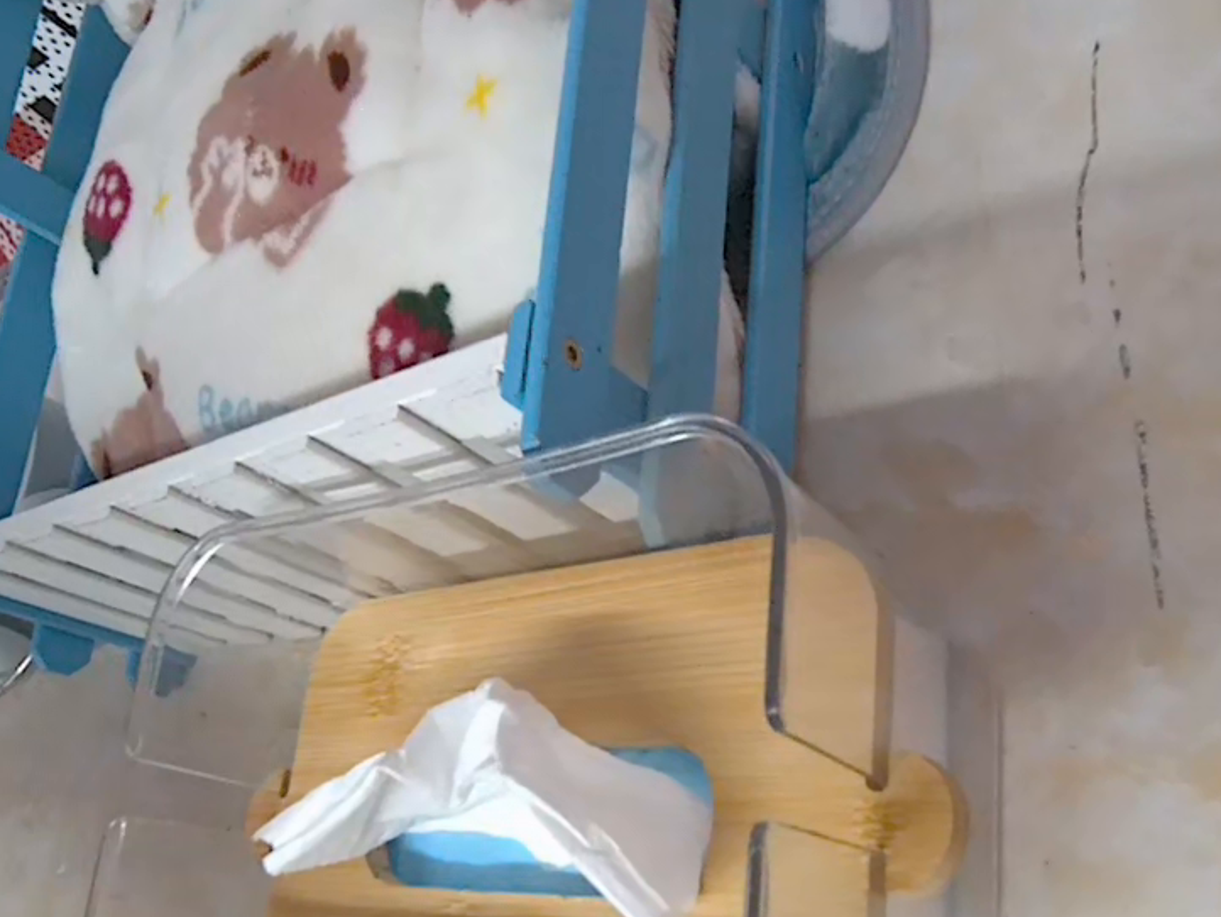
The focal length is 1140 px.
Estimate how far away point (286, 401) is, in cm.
34.9
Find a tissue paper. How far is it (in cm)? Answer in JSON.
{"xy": [486, 768], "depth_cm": 21.8}
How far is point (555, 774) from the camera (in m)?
0.215
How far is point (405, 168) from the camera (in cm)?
31.6
